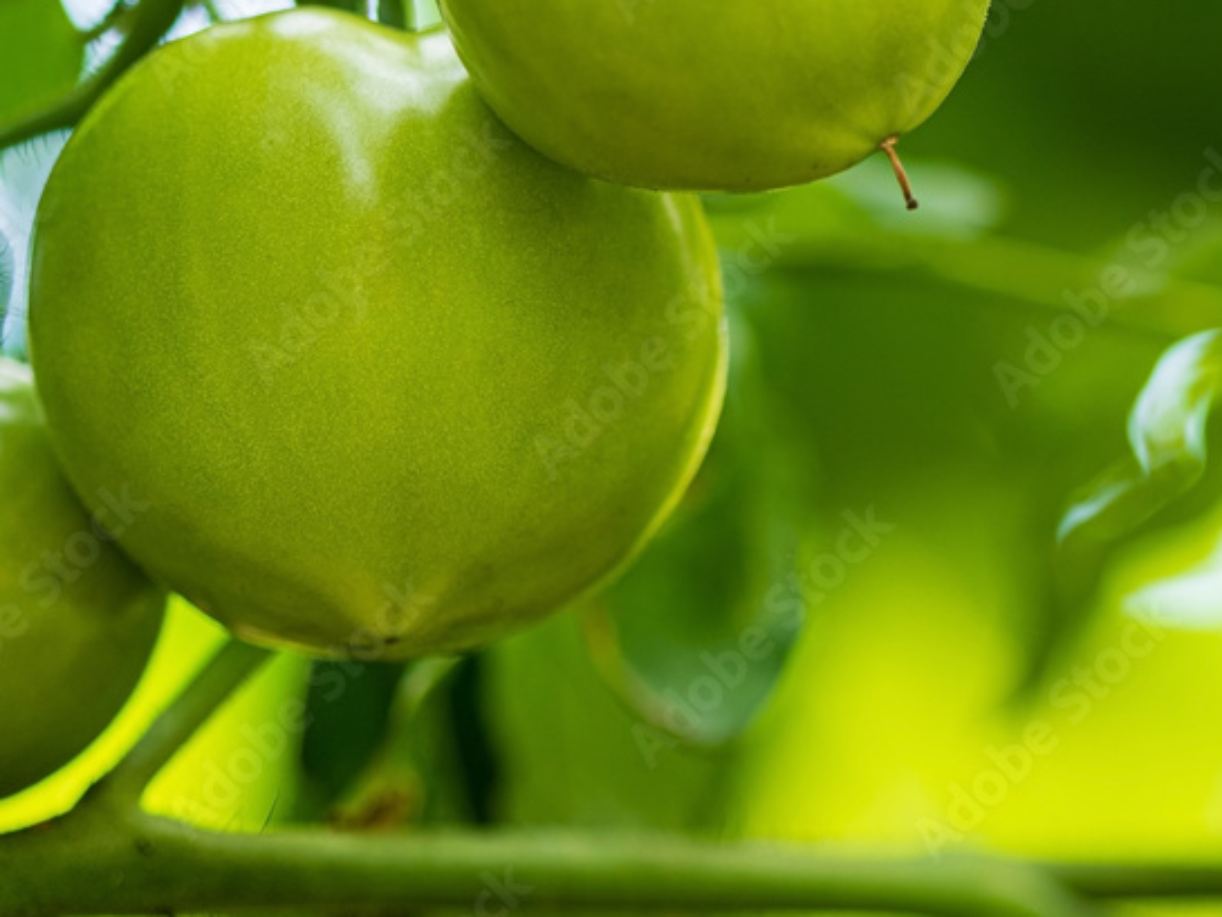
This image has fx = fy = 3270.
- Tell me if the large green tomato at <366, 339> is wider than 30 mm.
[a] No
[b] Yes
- b
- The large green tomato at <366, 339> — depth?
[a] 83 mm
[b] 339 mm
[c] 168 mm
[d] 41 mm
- b
